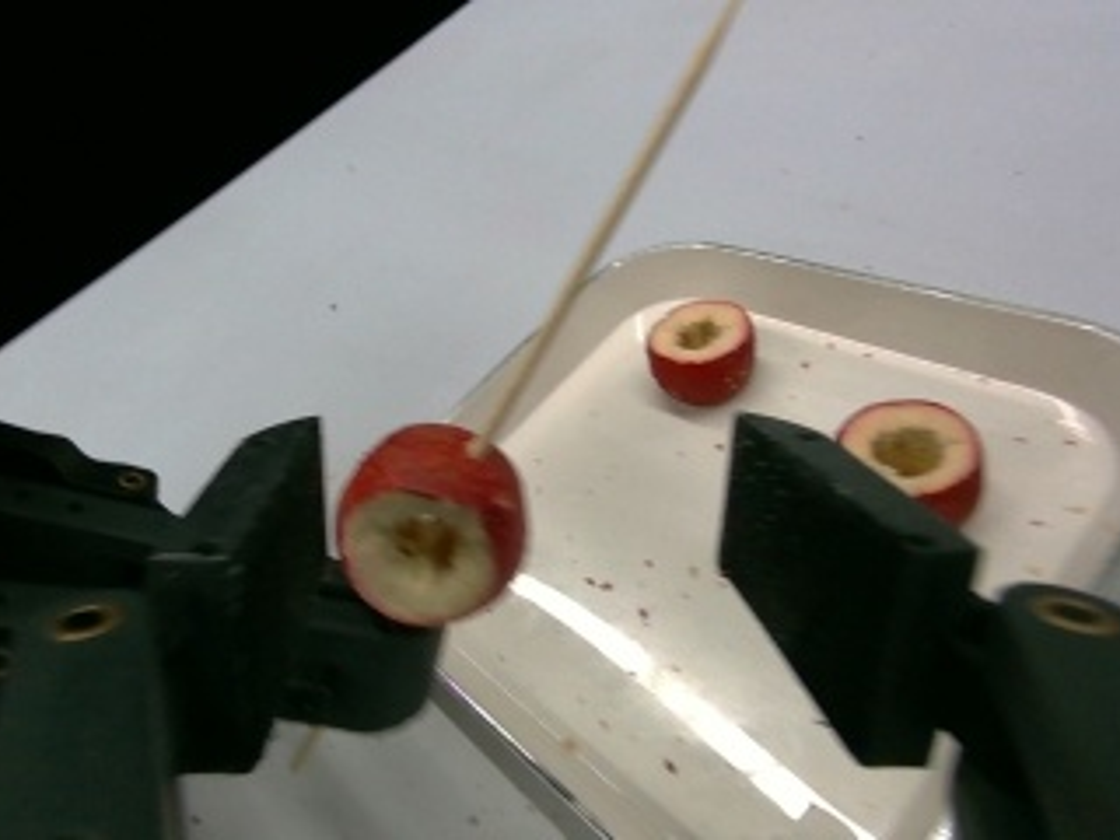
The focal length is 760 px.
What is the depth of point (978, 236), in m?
0.220
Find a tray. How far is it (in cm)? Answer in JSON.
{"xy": [617, 670], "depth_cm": 17.0}
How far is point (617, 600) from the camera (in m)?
0.182
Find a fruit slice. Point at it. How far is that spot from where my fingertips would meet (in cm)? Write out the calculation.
Where the fingertips would meet: pixel (521, 463), depth ≈ 11.2 cm
Fruit slice: pixel (432, 533), depth ≈ 11.3 cm
Ahead = object depth - fingertip depth = 11.3 - 11.2 = 0.1 cm
Right of the fingertips ≈ -1.3 cm
Down from the fingertips ≈ 1.0 cm
Distance = √(ahead² + right² + down²) = √(0.1² + (-1.3)² + 1.0²) = 1.6 cm
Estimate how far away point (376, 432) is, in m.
0.268
